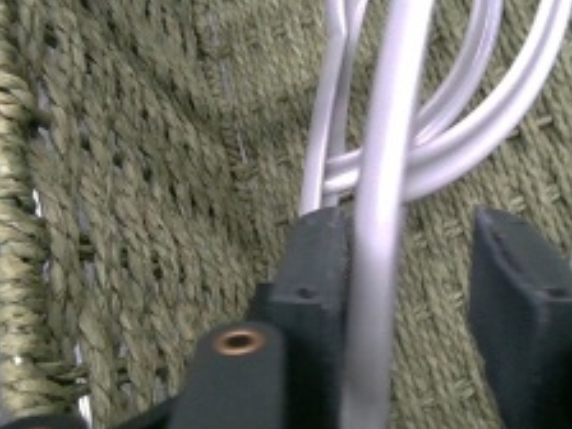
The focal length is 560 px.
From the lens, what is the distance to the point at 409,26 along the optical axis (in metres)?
0.10

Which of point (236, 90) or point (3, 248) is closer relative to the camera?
point (3, 248)

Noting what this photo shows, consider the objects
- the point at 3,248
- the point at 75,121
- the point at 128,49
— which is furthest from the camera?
the point at 128,49

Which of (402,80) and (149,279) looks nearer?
(402,80)

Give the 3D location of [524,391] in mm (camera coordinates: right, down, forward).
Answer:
(33, 25, 73)

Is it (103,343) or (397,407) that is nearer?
(103,343)

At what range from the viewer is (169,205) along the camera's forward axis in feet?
0.49

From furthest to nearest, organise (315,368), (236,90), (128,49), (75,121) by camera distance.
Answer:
1. (236,90)
2. (128,49)
3. (75,121)
4. (315,368)

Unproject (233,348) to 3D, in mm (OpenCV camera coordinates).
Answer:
(-6, 17, 72)

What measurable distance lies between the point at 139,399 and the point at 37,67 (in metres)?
0.07

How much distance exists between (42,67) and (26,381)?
63 millimetres

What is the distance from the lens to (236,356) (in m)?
0.07

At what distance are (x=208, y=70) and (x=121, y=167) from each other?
0.10m

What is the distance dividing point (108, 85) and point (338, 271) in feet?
0.29

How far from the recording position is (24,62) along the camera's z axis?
0.11m

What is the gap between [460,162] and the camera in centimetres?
12.4

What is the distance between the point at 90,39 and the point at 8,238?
6.6cm

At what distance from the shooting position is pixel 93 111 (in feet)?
0.43

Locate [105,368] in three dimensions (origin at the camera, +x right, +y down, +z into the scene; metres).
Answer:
(-0.032, 0.028, 0.105)

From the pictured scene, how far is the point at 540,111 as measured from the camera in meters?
0.18

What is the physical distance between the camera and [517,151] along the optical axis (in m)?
0.18

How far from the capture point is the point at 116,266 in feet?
0.39

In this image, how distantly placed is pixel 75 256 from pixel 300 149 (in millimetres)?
114
